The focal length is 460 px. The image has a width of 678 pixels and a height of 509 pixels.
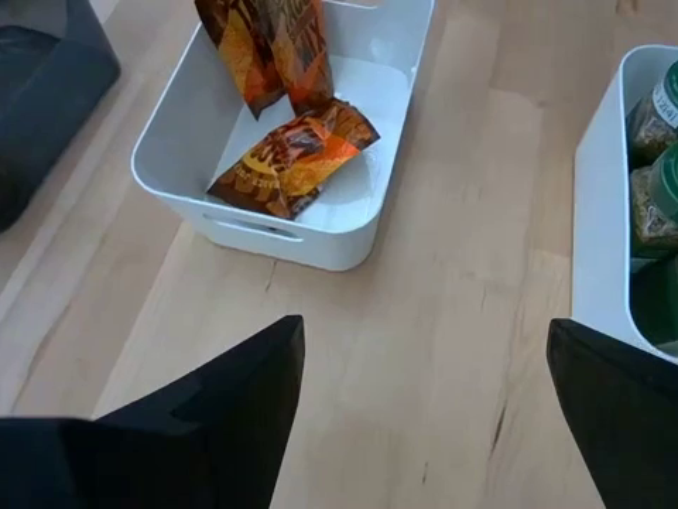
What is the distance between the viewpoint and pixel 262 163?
0.31 m

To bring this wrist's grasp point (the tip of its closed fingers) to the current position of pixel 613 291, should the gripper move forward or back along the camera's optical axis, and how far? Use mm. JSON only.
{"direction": "forward", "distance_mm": 118}

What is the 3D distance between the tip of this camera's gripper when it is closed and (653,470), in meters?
0.05

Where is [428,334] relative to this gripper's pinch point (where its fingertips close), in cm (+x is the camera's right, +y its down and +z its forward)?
(3.9, 3.1, 18.2)

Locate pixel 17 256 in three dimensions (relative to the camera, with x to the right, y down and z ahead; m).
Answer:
(-0.219, 0.002, 0.328)

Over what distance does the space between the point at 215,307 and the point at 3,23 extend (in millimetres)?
318

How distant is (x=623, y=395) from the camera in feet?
0.24

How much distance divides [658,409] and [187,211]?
0.24 meters

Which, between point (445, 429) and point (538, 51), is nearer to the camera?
point (445, 429)

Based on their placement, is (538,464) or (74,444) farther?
(538,464)

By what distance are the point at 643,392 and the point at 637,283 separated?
0.22 meters

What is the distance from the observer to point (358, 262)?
302 mm

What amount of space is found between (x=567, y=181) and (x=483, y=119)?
3.11 inches

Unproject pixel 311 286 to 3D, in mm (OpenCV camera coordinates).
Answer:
(-18, 21, 306)

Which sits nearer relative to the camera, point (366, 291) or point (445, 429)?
point (445, 429)

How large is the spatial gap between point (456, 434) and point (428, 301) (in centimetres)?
8.3

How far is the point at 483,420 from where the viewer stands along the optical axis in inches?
10.56

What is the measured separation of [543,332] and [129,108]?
348 millimetres

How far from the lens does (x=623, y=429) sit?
0.241ft

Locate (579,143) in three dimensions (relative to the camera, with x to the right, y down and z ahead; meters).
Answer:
(0.184, -0.085, 0.336)

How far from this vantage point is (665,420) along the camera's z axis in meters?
0.06

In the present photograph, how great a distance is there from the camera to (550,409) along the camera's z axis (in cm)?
26.8

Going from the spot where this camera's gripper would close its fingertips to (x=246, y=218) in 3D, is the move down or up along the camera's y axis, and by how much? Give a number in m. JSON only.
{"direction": "up", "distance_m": 0.040}

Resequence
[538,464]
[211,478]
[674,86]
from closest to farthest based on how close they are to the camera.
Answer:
1. [211,478]
2. [674,86]
3. [538,464]

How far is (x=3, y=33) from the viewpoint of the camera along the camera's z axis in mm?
402

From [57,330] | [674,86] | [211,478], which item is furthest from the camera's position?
[57,330]

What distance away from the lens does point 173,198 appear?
24.6 cm
